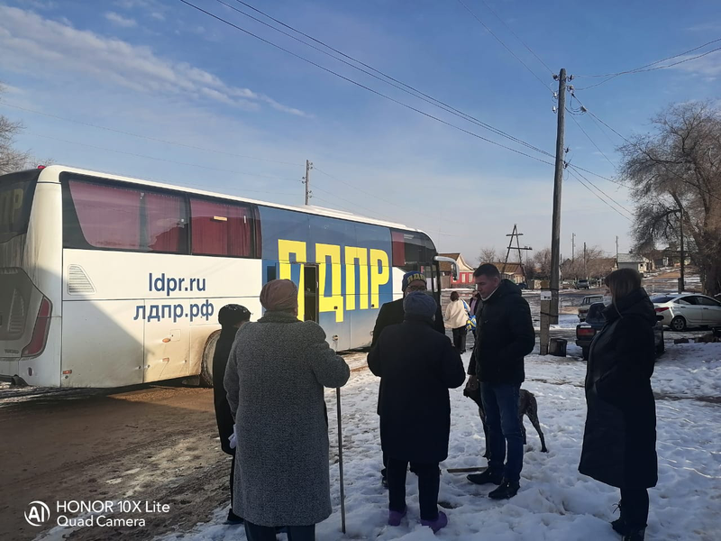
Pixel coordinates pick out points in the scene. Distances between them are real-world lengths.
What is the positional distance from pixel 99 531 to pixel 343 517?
1995 millimetres

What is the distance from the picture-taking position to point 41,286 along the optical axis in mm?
7059

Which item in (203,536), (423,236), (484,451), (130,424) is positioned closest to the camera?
(203,536)

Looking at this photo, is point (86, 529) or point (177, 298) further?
point (177, 298)

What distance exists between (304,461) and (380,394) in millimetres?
1116

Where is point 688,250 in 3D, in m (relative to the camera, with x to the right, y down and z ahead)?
(20.66, -1.28, 32.25)

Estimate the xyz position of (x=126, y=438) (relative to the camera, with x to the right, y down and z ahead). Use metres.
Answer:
(-3.02, 2.17, 6.59)

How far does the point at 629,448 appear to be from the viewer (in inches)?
134

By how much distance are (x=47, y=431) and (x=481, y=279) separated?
20.4ft

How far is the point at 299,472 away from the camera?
9.02 ft

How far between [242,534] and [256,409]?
1496 millimetres

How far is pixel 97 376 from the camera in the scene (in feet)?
24.8

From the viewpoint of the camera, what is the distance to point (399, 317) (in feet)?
15.3

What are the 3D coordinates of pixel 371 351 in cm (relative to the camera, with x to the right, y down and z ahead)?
(9, 62, 391)

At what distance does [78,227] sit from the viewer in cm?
744

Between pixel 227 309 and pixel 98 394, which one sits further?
pixel 98 394

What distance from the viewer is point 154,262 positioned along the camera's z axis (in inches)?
332

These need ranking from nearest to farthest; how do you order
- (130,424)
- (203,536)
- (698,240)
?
(203,536) → (130,424) → (698,240)

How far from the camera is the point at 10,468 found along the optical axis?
5492 mm

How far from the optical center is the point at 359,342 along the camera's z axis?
13.2m

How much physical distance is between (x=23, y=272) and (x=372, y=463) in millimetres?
5592

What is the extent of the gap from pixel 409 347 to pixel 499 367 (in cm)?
105

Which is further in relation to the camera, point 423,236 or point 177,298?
point 423,236
